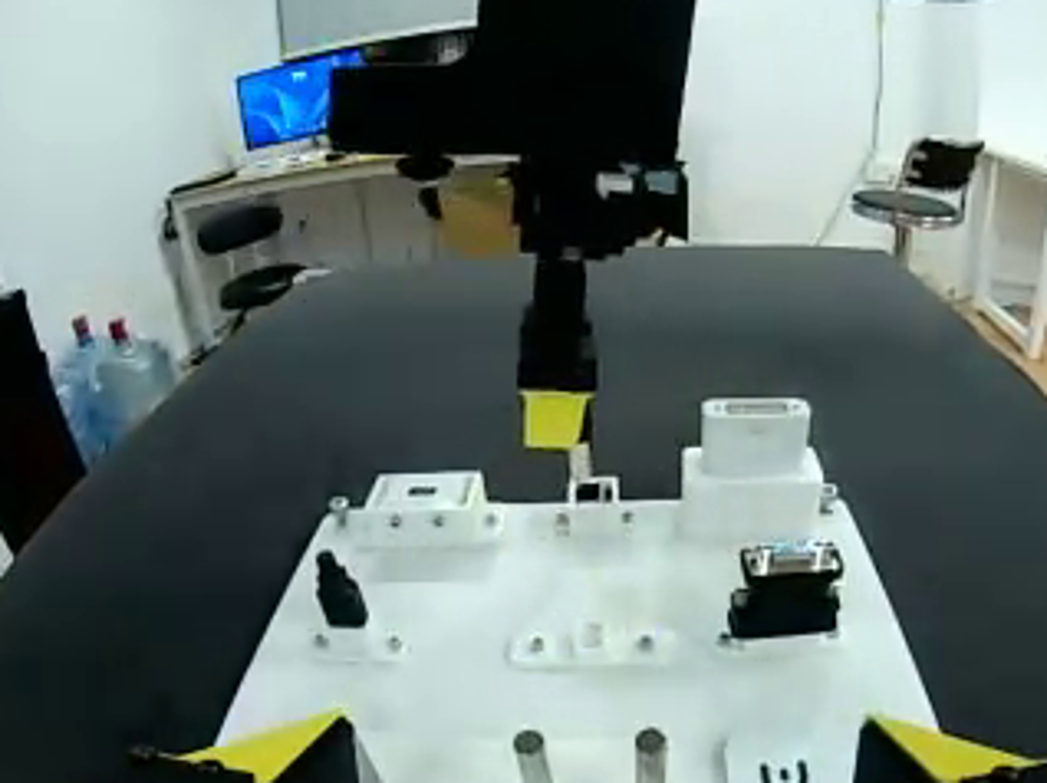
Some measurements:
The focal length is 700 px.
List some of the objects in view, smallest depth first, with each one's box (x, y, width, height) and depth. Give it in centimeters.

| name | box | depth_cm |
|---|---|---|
| black stool | [849, 138, 135, 128] | 180.9 |
| black stool | [194, 204, 115, 138] | 187.8 |
| computer monitor | [237, 49, 128, 102] | 245.1 |

